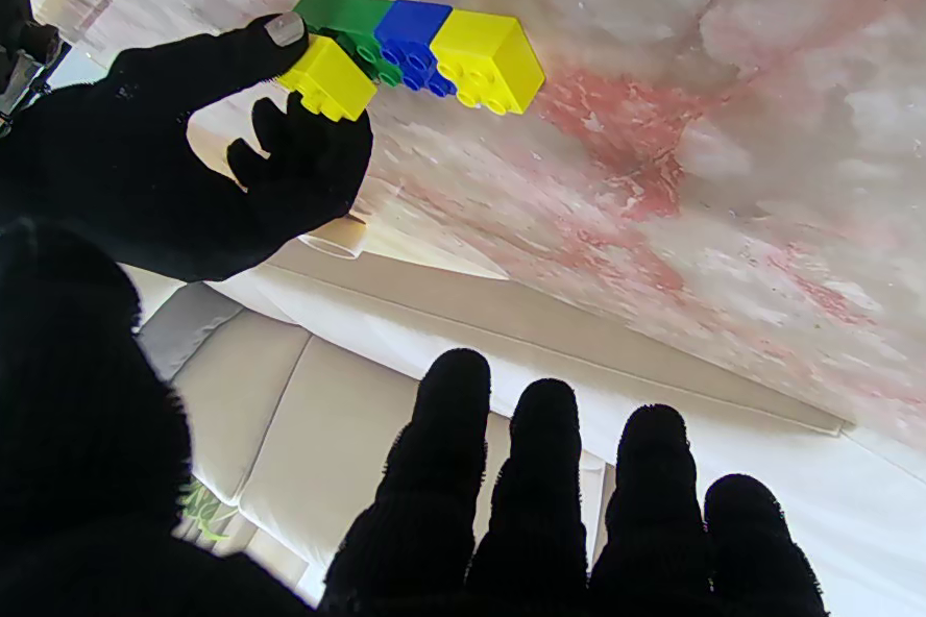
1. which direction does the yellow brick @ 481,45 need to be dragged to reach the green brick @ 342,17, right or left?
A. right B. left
B. left
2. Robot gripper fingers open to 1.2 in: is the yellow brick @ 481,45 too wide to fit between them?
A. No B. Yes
B. Yes
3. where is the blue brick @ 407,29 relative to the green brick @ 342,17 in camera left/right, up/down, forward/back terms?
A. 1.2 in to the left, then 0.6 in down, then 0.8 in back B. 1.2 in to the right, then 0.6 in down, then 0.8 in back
B. 1.2 in to the right, then 0.6 in down, then 0.8 in back
